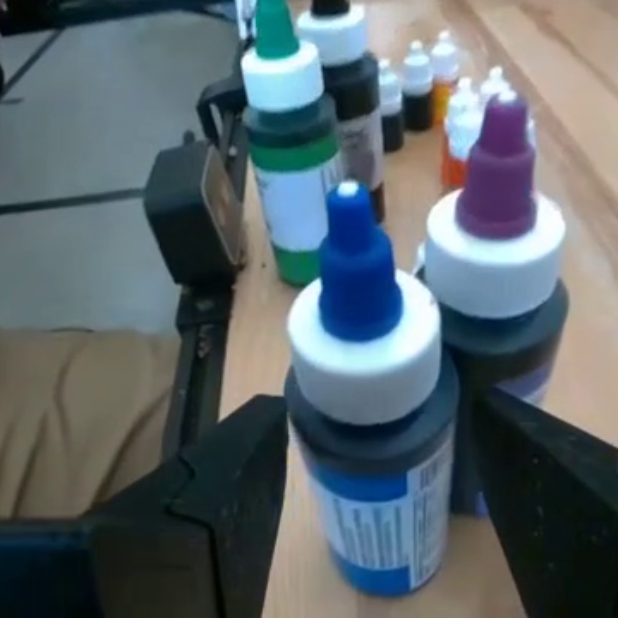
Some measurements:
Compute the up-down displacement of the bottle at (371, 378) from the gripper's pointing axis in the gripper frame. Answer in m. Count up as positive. 0.014
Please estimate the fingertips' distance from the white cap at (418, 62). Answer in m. 0.258
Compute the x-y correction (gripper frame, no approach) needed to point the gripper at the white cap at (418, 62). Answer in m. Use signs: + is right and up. (0.039, 0.078)
